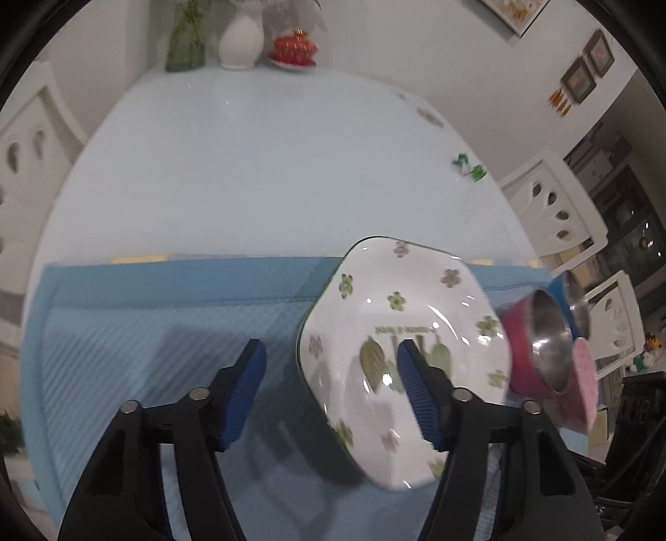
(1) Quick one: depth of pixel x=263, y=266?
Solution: 7.0 inches.
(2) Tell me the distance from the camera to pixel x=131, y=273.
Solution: 5.5 inches.
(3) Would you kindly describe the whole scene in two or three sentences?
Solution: A white table with a blue quilted mat on it holds a white plate decorated with small flowers and leaves, with some cups to its right. Vases and a red lidded dish stand at the far end of the table, and white chairs are around it. Black gripper fingers with blue pads reach in from the bottom, and framed pictures hang on the wall behind.
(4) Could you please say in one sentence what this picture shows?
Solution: A two-fingered gripper is positioned by a patterned white plate on a table partly covered with a blue mat.
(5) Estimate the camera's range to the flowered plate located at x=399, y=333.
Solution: 7.5 inches.
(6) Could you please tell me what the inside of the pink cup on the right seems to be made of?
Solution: Shiny metal, perhaps stainless steel.
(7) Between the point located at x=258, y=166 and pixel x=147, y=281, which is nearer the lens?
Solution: Pixel x=147, y=281.
